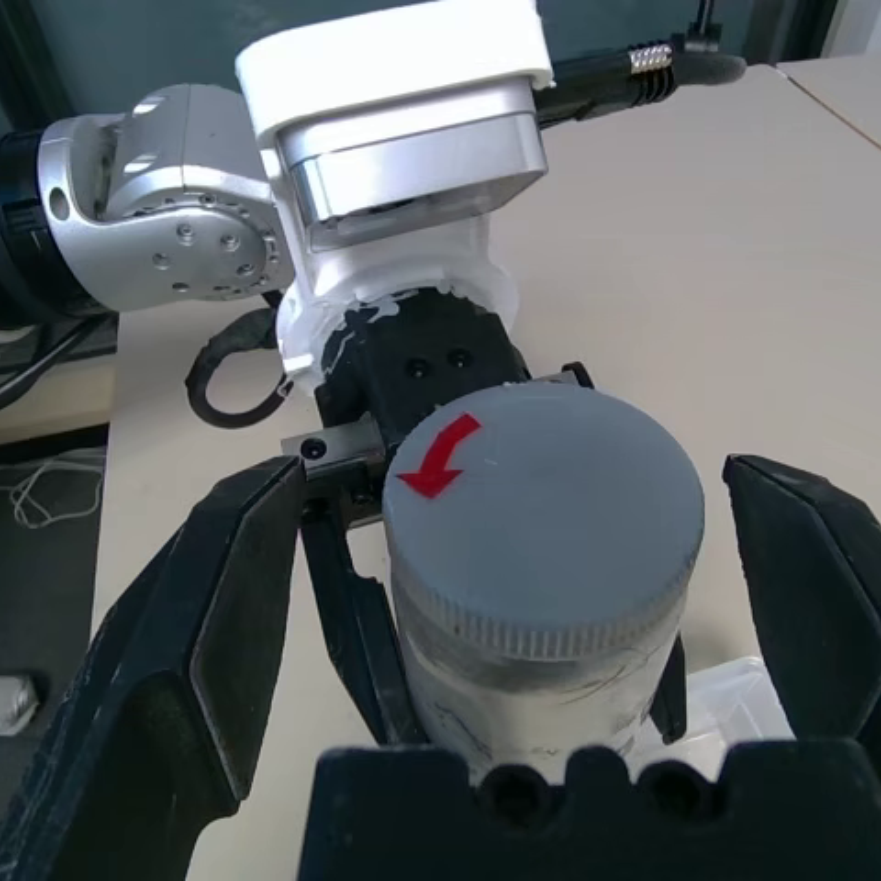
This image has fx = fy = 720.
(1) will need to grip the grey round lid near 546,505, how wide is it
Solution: approx. 4.7 centimeters
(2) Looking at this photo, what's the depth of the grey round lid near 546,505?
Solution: approx. 10.9 centimeters
